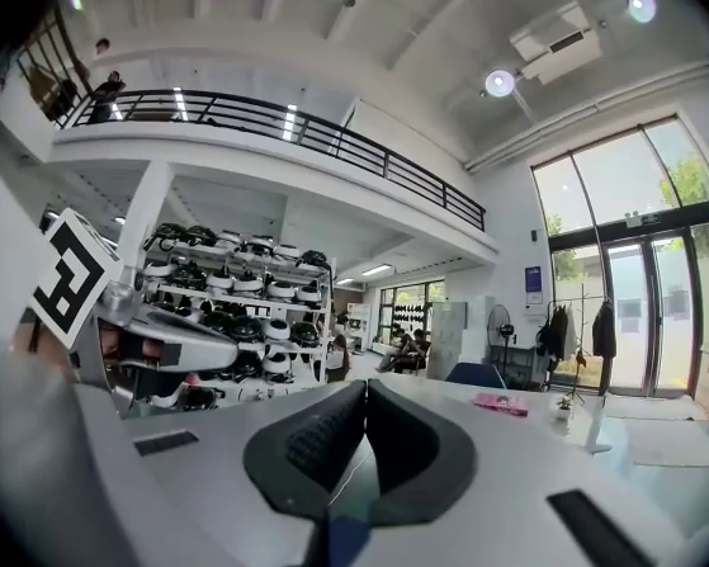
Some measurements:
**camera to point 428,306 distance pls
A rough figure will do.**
Depth: 541 cm.

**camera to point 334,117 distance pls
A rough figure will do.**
Depth: 292 cm.

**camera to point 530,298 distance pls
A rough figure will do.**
Depth: 265 cm.

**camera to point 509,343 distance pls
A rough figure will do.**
Depth: 282 cm.

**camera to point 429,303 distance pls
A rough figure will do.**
Depth: 538 cm.

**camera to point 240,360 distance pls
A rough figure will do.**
Depth: 178 cm.

